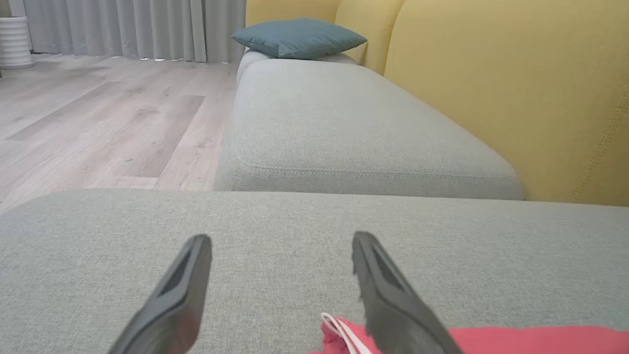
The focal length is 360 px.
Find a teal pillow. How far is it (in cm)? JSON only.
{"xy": [304, 38], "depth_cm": 156.5}
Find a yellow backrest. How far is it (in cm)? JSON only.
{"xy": [584, 67], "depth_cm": 57.3}
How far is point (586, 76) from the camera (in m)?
0.57
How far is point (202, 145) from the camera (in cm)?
157.2
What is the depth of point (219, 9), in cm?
332.7
